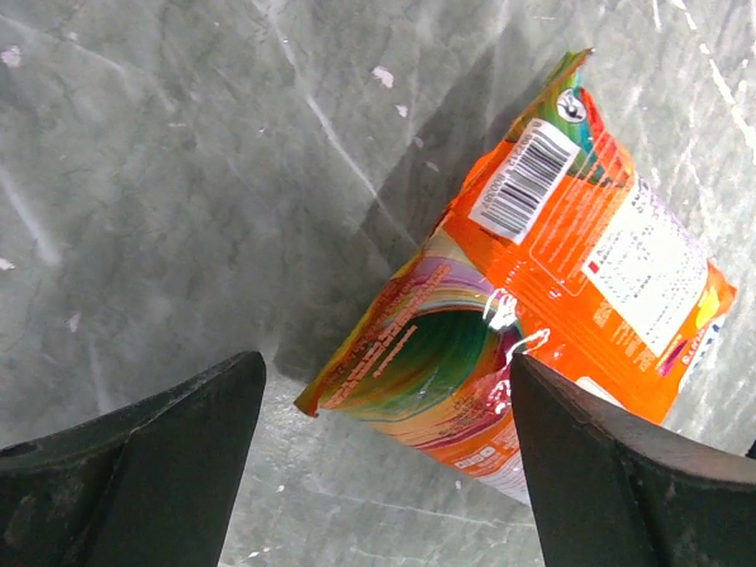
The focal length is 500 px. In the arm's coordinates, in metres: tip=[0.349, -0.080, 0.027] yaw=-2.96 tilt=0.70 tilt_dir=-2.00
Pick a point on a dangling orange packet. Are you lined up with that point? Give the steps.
Dangling orange packet: pixel (555, 260)
Where the gripper would land if it went straight down: (407, 368)
Error right in the picture ≈ 0.045 m
Error up in the picture ≈ 0.030 m
Picture right, in the arm's axes = (cos(yaw), sin(yaw)) = (cos(-2.96), sin(-2.96)) = (-0.984, -0.181)
Picture up, in the arm's axes = (-sin(yaw), cos(yaw)) = (0.181, -0.984)
Move = error right * picture right + error up * picture up = 0.045 * (-0.984, -0.181) + 0.030 * (0.181, -0.984) = (-0.039, -0.038) m
Goal = tip + move = (0.349, -0.080) + (-0.039, -0.038) = (0.310, -0.118) m
Distance to move = sqrt((-0.039)^2 + (-0.038)^2) = 0.054 m
Lined up (within 0.02 m)? 0.054 >= 0.02, so no
